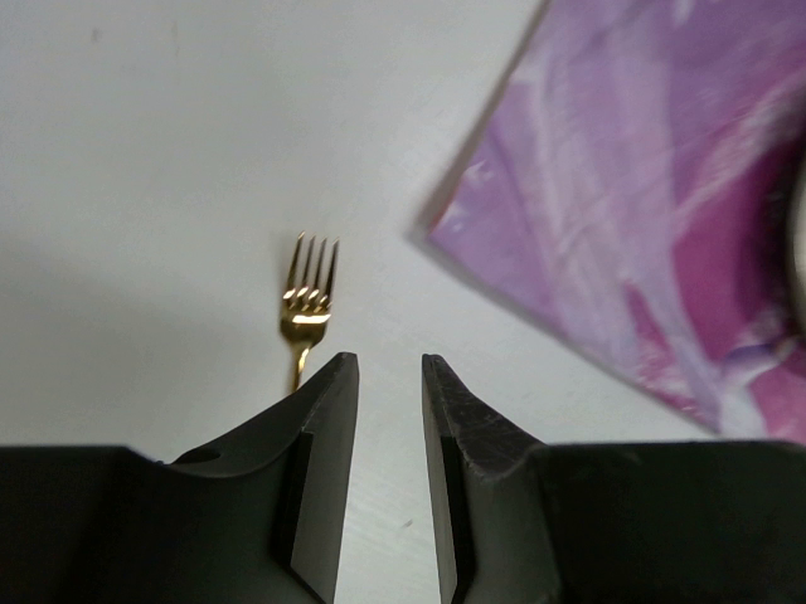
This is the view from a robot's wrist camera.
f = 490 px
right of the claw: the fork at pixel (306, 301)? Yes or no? no
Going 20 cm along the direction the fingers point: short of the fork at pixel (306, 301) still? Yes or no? no
